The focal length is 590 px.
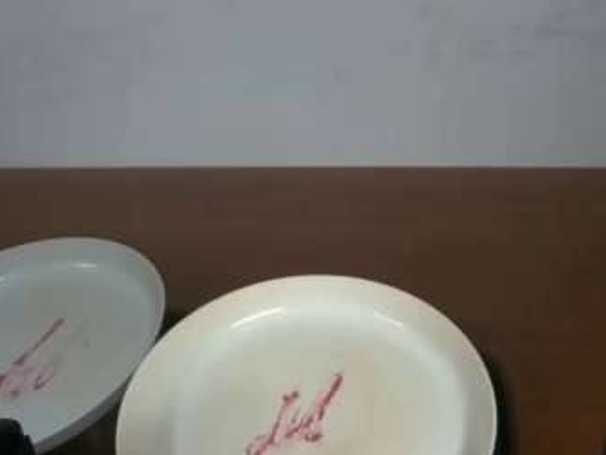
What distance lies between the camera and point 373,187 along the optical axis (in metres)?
0.588

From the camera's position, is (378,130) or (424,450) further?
(378,130)

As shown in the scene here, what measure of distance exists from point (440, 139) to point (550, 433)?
361 mm

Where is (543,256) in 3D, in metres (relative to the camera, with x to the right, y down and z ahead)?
(0.186, 0.023, 0.455)

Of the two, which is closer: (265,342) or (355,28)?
(265,342)

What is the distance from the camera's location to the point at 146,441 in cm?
29.6

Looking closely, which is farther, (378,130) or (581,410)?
(378,130)

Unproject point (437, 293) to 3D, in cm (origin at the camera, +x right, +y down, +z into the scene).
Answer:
(9.6, 4.7, 42.3)

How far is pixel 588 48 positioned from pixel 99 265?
46.8cm

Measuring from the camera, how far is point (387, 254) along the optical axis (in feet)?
1.556

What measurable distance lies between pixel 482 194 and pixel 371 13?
200 mm

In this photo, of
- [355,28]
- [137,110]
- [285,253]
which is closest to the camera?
[285,253]

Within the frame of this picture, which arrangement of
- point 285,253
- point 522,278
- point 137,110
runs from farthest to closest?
point 137,110, point 285,253, point 522,278

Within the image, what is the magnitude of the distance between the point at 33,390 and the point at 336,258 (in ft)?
0.777

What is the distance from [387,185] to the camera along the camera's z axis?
59.0cm

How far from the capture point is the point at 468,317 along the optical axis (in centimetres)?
39.7

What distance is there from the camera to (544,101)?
0.572 metres

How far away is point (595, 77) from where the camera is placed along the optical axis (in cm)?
55.4

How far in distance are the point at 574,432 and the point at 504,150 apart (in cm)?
35.6

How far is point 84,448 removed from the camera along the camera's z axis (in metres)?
0.316

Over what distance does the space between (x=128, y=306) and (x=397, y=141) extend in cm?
33.5

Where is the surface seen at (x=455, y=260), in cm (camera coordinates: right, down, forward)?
(12.0, 2.6, 46.2)

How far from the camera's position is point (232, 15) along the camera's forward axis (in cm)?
57.9
